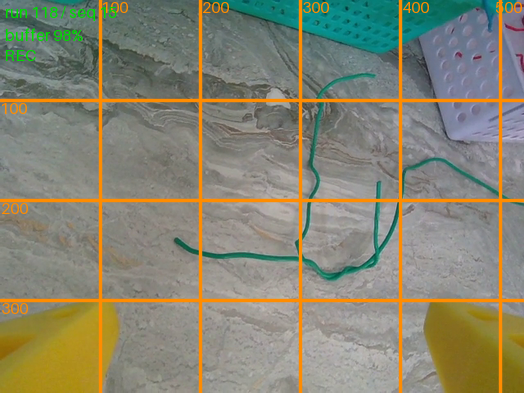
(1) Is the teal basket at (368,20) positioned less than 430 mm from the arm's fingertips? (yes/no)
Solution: Yes
